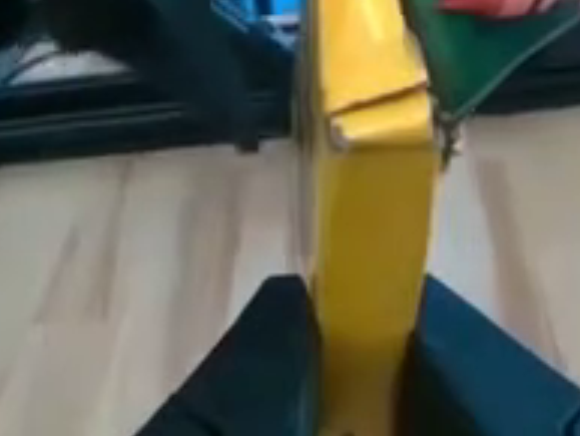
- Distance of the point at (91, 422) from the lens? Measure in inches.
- Roughly 14.6 in
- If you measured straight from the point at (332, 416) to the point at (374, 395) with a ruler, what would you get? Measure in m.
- Roughly 0.005 m
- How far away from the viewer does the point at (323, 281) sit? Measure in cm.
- Roughly 8.9 cm
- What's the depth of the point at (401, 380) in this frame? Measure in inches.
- Roughly 3.8 in
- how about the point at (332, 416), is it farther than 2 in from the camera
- Yes
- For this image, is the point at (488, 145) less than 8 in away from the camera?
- No
